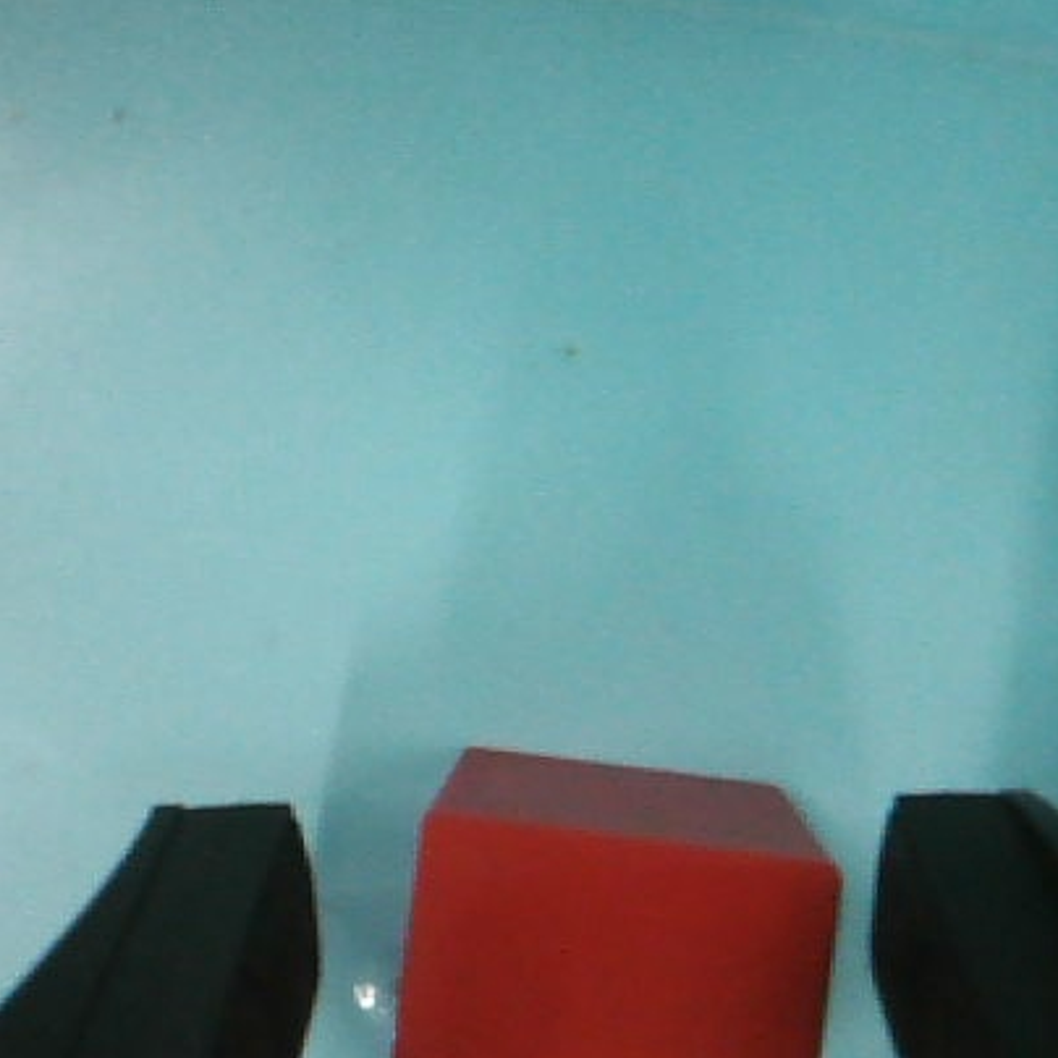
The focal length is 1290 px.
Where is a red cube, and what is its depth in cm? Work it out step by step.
Pixel: (611, 985)
Edges: (403, 973), (824, 1027)
Size in the image = √((824 − 403)² + (1027 − 973)²) = 424 px
True size ≈ 3.6 cm
Distance from the camera = focal length × true size ÷ size in the image = 1290 × 3.6 ÷ 424 = 11.0 cm
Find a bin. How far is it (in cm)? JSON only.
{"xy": [530, 346], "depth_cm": 14.8}
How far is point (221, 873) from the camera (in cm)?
10.0
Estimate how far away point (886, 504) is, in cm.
14.8
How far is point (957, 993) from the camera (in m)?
0.092
